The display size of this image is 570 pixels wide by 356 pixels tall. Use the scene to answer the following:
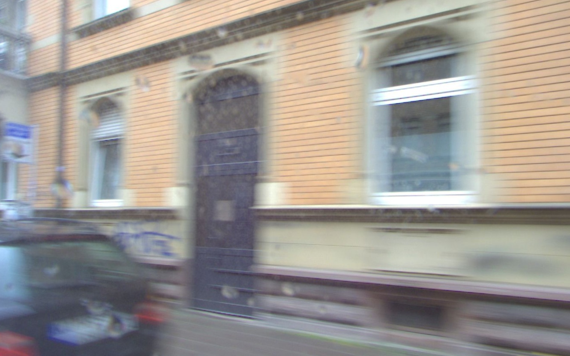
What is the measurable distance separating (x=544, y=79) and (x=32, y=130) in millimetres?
8532

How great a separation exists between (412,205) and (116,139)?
613 cm

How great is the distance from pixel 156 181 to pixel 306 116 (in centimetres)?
286

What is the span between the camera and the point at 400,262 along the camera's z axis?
4932 mm

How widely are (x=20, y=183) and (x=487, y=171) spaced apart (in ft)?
29.1

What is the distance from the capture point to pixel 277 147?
5860 millimetres

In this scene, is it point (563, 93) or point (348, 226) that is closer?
point (563, 93)

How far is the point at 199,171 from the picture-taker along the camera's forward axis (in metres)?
6.78

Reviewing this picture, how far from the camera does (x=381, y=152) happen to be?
214 inches

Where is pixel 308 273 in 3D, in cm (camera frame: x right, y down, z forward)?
(29, 118, 532)

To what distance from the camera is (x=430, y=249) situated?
4.80 metres

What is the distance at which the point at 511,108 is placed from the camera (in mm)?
4552

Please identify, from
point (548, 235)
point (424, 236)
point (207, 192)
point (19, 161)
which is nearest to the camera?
point (548, 235)

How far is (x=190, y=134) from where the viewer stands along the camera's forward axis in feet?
22.5

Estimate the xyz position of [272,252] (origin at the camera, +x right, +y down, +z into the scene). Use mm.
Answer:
(-175, 999, 5762)

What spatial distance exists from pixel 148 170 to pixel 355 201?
373 centimetres

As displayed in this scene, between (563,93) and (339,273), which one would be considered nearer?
(563,93)

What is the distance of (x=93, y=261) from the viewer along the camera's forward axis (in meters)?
3.70

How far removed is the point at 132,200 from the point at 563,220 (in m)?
6.17

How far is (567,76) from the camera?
4355mm

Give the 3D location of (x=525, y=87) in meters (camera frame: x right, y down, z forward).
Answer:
(2.44, -0.88, 4.49)

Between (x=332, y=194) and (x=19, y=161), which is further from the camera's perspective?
(x=19, y=161)

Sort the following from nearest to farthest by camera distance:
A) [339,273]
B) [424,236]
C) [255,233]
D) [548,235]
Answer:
[548,235] < [424,236] < [339,273] < [255,233]
